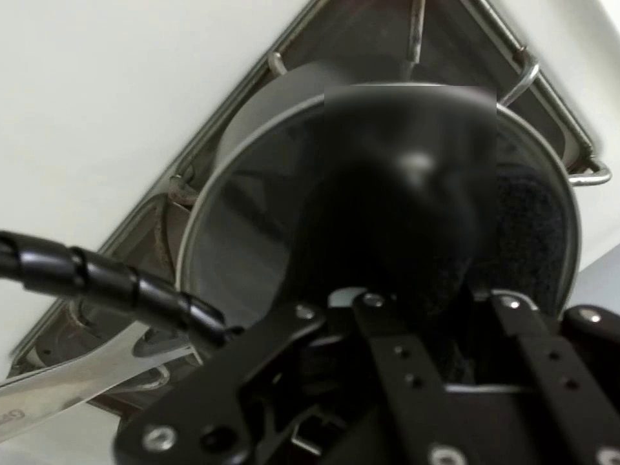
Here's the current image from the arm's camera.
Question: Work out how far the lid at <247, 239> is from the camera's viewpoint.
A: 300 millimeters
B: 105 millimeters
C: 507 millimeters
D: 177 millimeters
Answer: D

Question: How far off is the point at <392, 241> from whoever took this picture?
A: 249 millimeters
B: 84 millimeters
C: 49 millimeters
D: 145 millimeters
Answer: D

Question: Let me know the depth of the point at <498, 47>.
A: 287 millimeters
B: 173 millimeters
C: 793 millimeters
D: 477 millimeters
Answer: A

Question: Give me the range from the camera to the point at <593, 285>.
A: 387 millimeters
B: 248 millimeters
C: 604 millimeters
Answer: A

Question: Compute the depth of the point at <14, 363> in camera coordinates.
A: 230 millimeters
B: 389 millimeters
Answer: B

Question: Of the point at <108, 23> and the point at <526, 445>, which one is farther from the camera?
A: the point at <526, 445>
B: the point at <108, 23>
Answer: B

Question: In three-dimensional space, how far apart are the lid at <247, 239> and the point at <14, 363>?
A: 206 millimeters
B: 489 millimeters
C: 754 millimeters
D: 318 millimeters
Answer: D

